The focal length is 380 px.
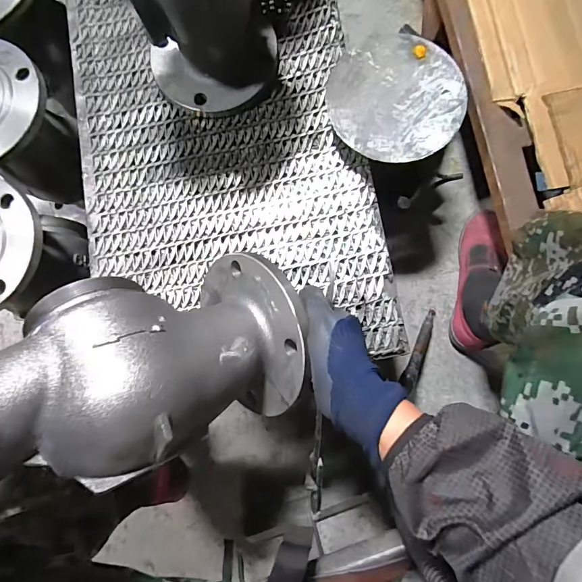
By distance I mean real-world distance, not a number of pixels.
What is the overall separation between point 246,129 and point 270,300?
28.6 centimetres

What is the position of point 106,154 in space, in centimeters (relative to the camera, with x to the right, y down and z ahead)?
(-25.8, -19.1, 53.4)

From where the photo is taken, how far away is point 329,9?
0.529 m

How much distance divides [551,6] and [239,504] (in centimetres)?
91.5

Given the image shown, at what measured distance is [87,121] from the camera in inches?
21.17

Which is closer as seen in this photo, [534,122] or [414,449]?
[414,449]

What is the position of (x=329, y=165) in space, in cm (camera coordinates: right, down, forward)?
(5.2, -16.8, 50.8)

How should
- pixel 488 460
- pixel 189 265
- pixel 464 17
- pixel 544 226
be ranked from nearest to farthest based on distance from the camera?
pixel 488 460, pixel 544 226, pixel 189 265, pixel 464 17

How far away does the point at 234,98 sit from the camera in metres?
0.519

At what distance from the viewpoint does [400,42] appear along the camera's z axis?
1.560 ft

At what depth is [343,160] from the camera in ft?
1.658

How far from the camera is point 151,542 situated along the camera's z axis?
0.639 meters

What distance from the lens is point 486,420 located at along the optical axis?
10.21 inches

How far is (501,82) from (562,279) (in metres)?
0.385

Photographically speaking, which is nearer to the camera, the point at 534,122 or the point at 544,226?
the point at 544,226

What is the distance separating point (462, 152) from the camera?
693 millimetres

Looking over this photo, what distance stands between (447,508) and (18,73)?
2.101 feet

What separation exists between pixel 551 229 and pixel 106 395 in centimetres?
45.1

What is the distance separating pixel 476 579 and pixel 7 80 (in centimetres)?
68.6

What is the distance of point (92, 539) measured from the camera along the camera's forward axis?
1.340 ft

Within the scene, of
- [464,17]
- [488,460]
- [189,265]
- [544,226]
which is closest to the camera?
[488,460]

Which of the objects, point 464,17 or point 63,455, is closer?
point 63,455

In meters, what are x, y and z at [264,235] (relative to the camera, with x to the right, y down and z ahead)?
(-0.035, -0.073, 0.502)
